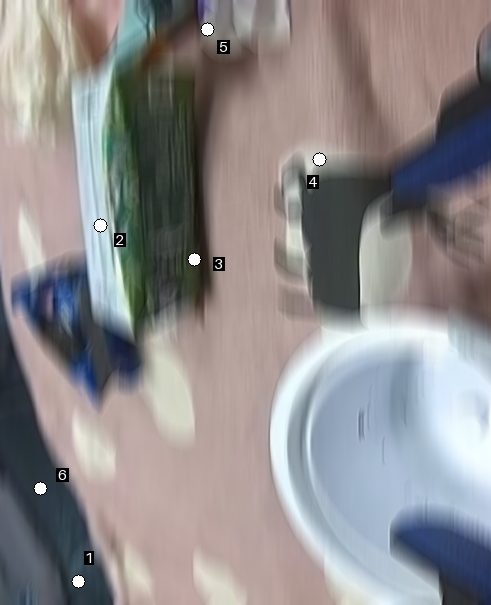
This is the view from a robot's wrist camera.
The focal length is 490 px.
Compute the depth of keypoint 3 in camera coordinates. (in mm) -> The distance between the camera and keypoint 3 comes out to 207 mm.
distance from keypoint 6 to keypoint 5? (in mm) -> Measured point to point, keypoint 6 and keypoint 5 are 1109 mm apart.
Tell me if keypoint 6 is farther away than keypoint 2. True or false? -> true
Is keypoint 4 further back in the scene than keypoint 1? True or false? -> false
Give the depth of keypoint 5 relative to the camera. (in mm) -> Along the camera's viewing axis, keypoint 5 is 167 mm out.
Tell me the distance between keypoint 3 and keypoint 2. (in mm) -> The segment joining keypoint 3 and keypoint 2 has a length of 43 mm.
